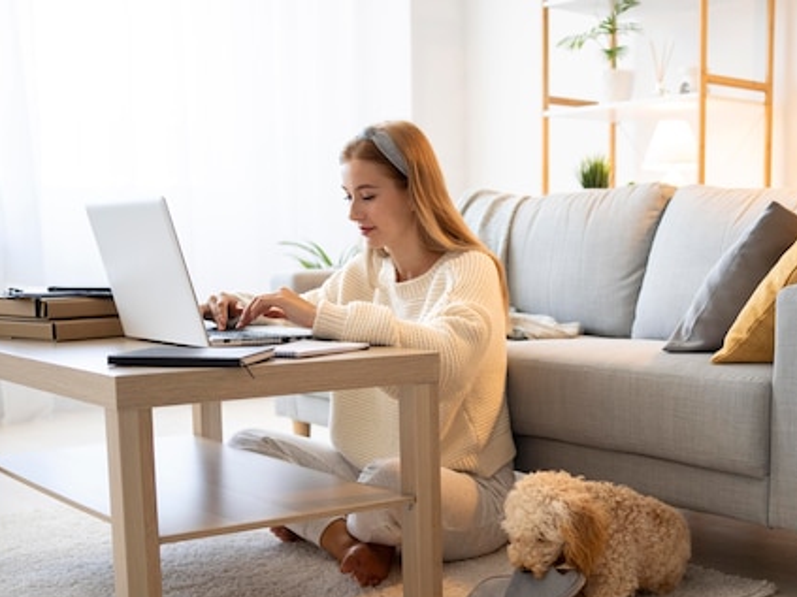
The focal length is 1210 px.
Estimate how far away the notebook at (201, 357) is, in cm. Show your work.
Edge pixels: (108, 356), (273, 356)
True span ≈ 24.2 cm
Span in the image = 273 − 108 = 165 px
Distance from the camera = focal length × true span ÷ span in the image = 1210 × 24.2 ÷ 165 = 177.5 cm
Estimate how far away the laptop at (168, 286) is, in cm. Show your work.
Edge pixels: (87, 207), (308, 335)
True span ≈ 42.8 cm
Span in the image = √((308 − 87)² + (335 − 207)²) = 255 px
Distance from the camera = focal length × true span ÷ span in the image = 1210 × 42.8 ÷ 255 = 203.1 cm
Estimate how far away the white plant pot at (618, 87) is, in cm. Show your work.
Edge pixels: (618, 67), (618, 102)
True span ≈ 12.8 cm
Span in the image = 102 − 67 = 35 px
Distance from the camera = focal length × true span ÷ span in the image = 1210 × 12.8 ÷ 35 = 442.5 cm
